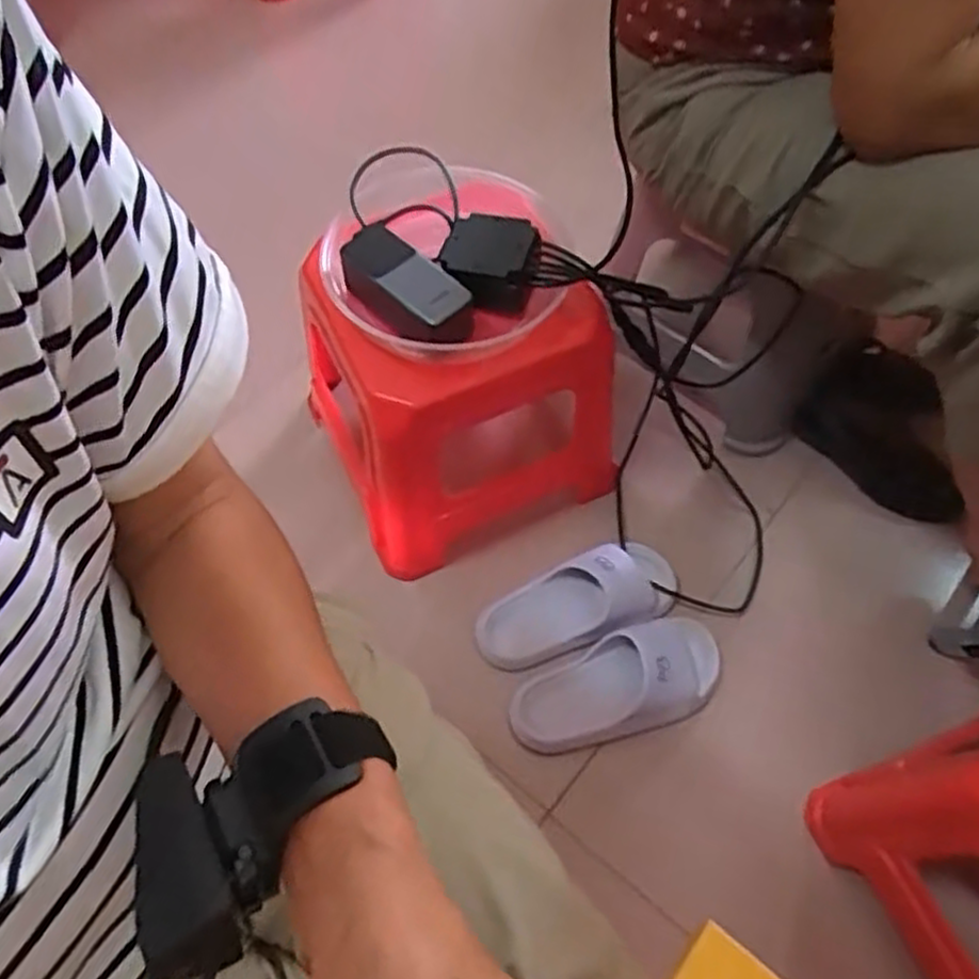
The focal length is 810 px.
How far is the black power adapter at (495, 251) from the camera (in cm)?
73.0
